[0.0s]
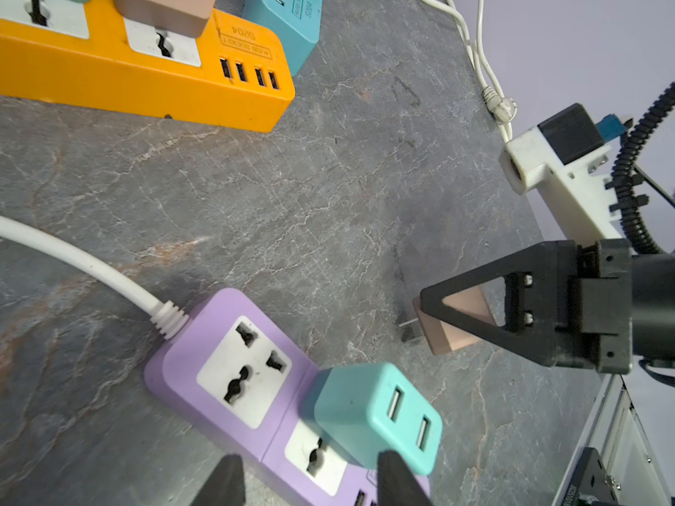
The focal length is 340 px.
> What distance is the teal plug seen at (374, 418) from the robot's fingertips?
3.7 cm
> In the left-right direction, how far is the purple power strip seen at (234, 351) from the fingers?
left 2.9 cm
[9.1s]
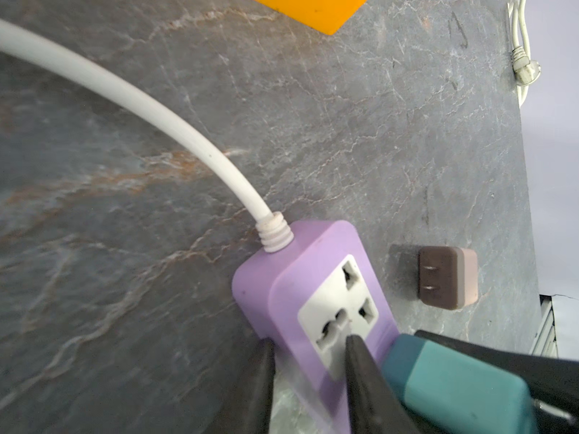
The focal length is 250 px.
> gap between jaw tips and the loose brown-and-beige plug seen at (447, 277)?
12.7 cm
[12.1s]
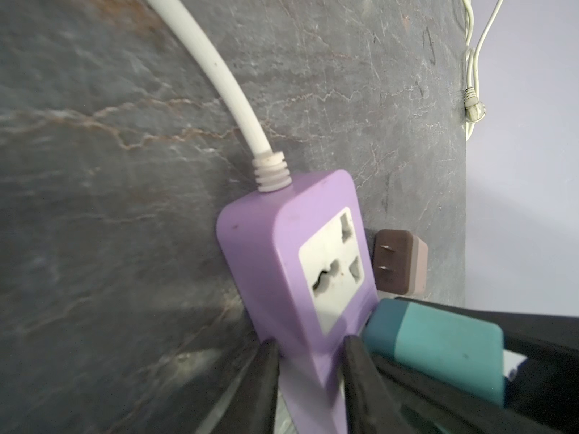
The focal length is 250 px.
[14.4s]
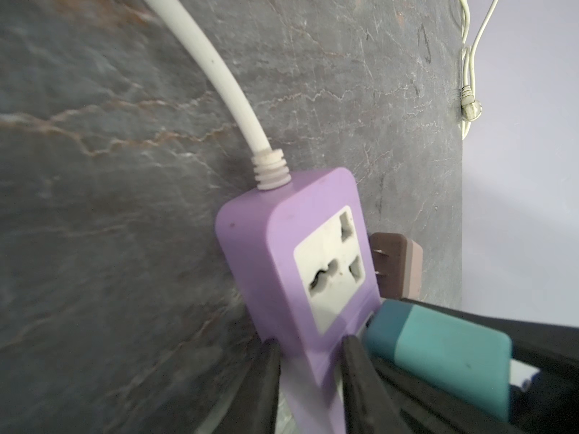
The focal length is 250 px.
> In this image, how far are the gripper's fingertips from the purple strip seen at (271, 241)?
5.0 cm
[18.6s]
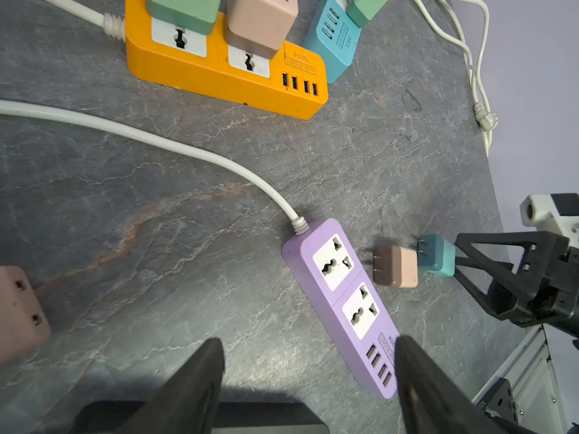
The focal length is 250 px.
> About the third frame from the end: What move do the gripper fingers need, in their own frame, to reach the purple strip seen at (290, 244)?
left 0.3 cm, up 4.6 cm and forward 0.1 cm
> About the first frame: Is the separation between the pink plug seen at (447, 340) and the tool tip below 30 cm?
yep
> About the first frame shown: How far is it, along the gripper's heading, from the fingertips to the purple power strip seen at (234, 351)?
5.6 cm
